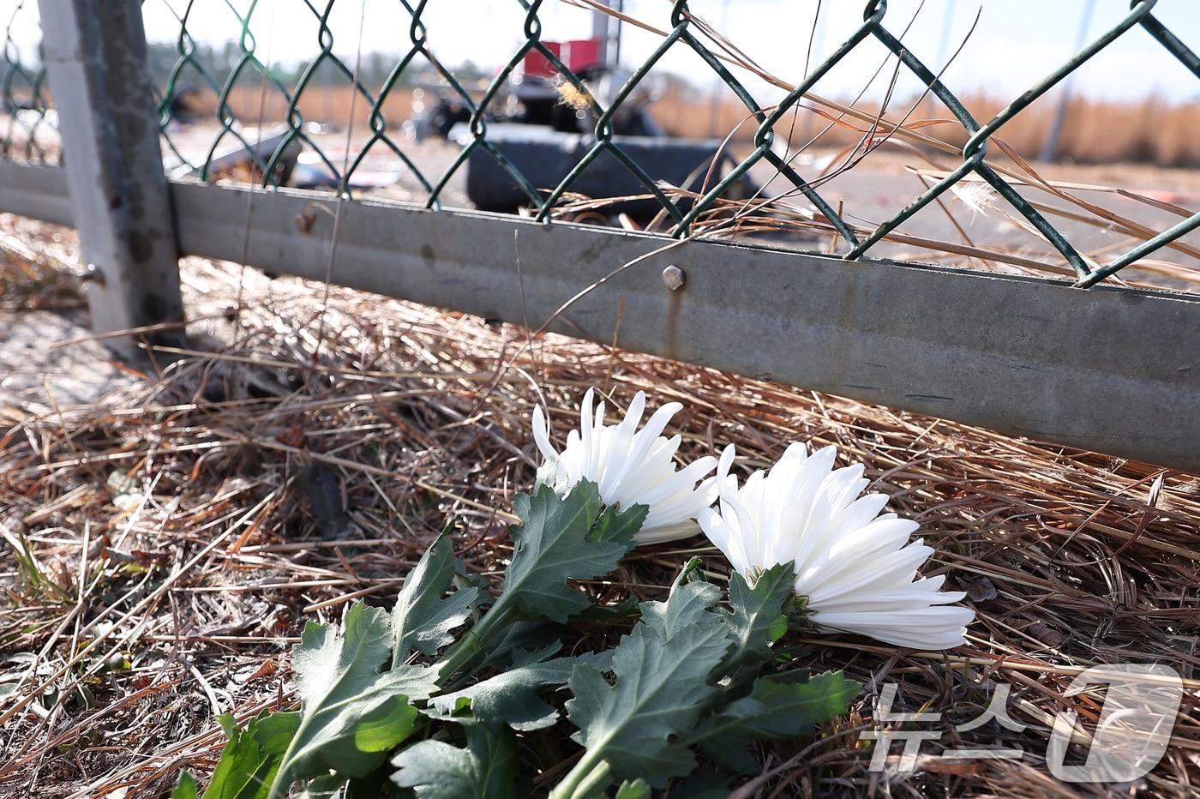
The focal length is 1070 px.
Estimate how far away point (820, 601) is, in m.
0.369
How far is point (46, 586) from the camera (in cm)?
50.4
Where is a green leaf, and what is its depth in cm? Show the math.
Location: (648, 690)
Edges: (569, 795), (713, 587)
Size in pixels = √((713 - 569)² + (795 - 587)²) = 253 px
True size ≈ 7.7 cm
Depth = focal length · true size / size in pixels = 1070 · 7.7 / 253 = 32.6 cm
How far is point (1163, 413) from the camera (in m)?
0.415
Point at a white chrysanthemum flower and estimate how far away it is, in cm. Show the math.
Location: (837, 549)
Edges: (723, 456), (963, 639)
Size in pixels = √((963 - 723)² + (639 - 456)²) = 302 px
True size ≈ 10.4 cm
Depth = focal length · true size / size in pixels = 1070 · 10.4 / 302 = 36.8 cm
